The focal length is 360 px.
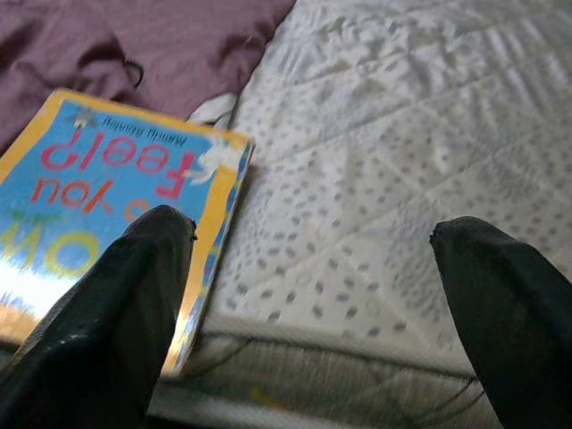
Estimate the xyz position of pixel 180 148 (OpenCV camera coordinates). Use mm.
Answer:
(-83, -50, 287)

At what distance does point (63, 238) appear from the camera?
234 mm

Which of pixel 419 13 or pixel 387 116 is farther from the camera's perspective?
pixel 419 13

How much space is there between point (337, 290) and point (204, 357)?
0.097m

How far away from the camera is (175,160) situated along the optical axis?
0.281 meters

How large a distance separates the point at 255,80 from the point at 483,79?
0.282 meters

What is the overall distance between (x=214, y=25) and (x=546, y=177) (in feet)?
1.263

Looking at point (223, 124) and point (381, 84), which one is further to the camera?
point (381, 84)

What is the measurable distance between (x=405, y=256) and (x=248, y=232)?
0.389 ft

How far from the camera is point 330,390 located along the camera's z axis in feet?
0.744

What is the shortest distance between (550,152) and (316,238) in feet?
0.873

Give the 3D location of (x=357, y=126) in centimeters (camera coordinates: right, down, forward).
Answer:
(7.3, -8.7, 36.8)

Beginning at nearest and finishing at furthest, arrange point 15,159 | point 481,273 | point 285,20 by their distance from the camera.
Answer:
point 481,273 → point 15,159 → point 285,20

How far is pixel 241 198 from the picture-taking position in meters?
0.297

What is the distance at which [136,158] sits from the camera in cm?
27.6

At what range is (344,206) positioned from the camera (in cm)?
29.8

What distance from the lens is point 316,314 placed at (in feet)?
0.778

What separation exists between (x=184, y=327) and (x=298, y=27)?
1.468 ft

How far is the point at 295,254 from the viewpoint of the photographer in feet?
0.871

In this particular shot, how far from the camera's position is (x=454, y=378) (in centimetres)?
21.8

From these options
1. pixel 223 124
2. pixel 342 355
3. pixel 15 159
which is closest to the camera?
pixel 342 355

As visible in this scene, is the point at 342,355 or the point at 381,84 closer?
the point at 342,355

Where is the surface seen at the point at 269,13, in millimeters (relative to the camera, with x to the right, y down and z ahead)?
(-21, -264, 482)
